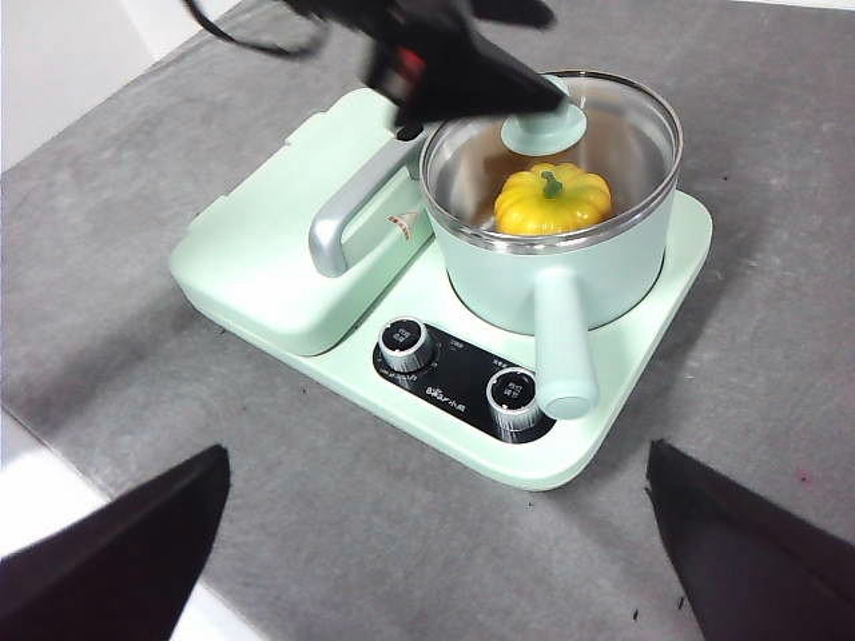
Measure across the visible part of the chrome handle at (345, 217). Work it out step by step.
Actual size: about 11.3 cm
Edge pixels: (315, 268), (395, 137)
Size in pixels = sqrt((395 - 315)^2 + (268 - 137)^2) = 153 px
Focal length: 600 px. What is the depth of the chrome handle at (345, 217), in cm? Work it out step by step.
Distance from the camera = focal length * actual size / size in pixels = 600 * 11.3 / 153 = 44.3 cm
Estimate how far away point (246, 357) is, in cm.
50.6
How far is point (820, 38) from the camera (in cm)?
61.0
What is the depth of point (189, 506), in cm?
10.5
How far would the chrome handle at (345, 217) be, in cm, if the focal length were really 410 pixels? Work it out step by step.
Distance from the camera = focal length * actual size / size in pixels = 410 * 11.3 / 153 = 30.3 cm
